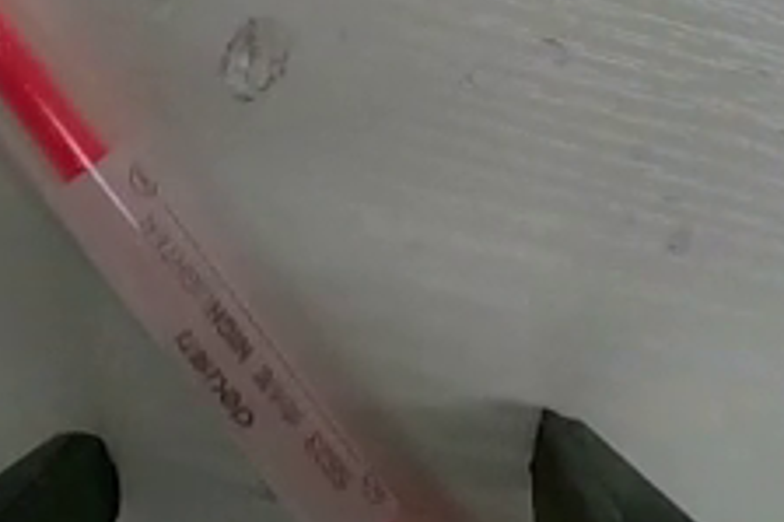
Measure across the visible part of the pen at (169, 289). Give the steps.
True span ~ 1.0 cm
Endpoints: (137, 314), (212, 257)
Span in the image = sqrt((212 - 137)**2 + (314 - 257)**2) = 94 px
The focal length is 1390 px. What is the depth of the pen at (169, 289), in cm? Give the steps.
Depth = focal length * true span / span in the image = 1390 * 1.0 / 94 = 14.8 cm
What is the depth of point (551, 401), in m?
0.149
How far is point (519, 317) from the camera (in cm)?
14.6
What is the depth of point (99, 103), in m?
0.139
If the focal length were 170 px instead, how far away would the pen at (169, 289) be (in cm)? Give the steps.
Depth = focal length * true span / span in the image = 170 * 1.0 / 94 = 1.8 cm
